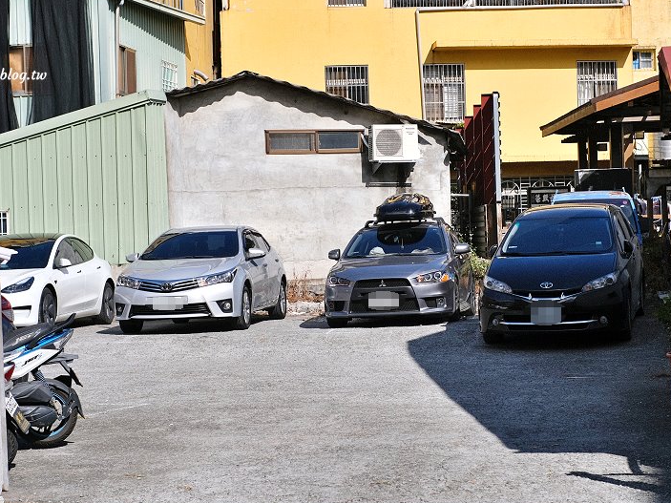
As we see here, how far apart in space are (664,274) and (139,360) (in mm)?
11813

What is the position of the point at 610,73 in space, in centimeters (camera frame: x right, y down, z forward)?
(833, -541, 3645)

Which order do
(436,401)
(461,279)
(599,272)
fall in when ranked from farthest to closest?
(461,279)
(599,272)
(436,401)

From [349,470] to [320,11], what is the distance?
2899 centimetres

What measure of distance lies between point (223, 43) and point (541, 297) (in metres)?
24.1

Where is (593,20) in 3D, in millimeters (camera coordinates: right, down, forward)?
(7606, -6816, 35511)

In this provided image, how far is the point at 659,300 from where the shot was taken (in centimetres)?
1882

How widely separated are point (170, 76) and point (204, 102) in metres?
8.20

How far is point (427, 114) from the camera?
119 feet

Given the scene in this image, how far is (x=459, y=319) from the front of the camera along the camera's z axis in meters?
17.9

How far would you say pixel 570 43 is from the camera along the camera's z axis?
3548 centimetres

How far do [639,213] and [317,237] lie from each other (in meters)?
7.05

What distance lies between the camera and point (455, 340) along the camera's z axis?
15.3 metres

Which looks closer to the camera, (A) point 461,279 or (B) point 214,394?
(B) point 214,394

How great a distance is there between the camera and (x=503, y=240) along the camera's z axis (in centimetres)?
1565

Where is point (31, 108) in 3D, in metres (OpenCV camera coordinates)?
(-7.13, -3.36, 28.43)

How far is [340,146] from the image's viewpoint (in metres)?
24.3

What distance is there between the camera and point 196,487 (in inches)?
305

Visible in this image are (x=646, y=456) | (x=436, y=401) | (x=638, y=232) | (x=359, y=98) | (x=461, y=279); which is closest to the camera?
(x=646, y=456)

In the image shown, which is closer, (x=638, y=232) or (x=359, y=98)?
(x=638, y=232)

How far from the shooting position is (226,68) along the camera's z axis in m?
36.6

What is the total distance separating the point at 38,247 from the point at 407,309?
6.00 meters

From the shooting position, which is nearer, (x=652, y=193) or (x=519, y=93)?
(x=652, y=193)
